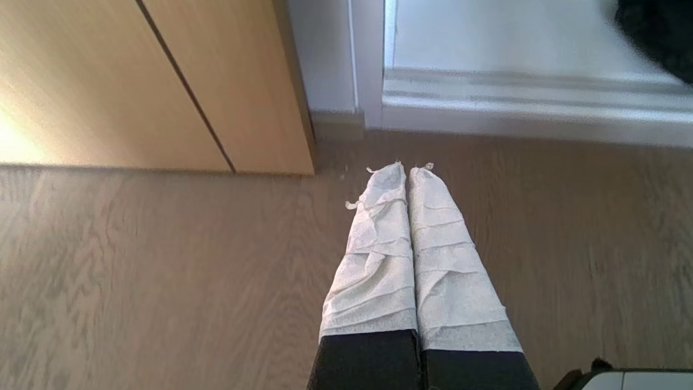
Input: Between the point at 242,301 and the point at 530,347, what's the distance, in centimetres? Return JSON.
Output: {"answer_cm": 47.4}
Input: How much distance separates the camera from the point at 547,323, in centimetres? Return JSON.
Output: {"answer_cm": 70.9}
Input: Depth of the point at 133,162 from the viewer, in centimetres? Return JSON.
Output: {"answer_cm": 85.3}
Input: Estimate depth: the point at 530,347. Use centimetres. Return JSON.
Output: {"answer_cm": 69.1}
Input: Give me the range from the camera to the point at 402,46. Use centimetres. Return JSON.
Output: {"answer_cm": 90.6}
